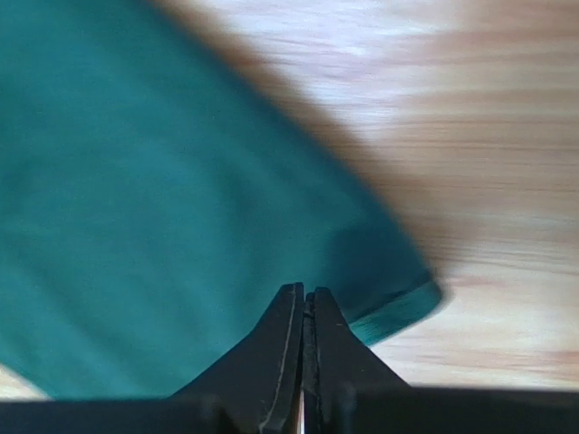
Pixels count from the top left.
What's the range from the camera to the spot at (75, 157)? A rough figure will do. Tell me briefly.
Around 185 millimetres.

Range to the spot at (526, 188)? A rough figure will do. Tell me briefly.
I'd estimate 133 millimetres.

Give me the depth of the spot at (271, 264). A rough figure will do. Tell me briefly.
180 millimetres, roughly.

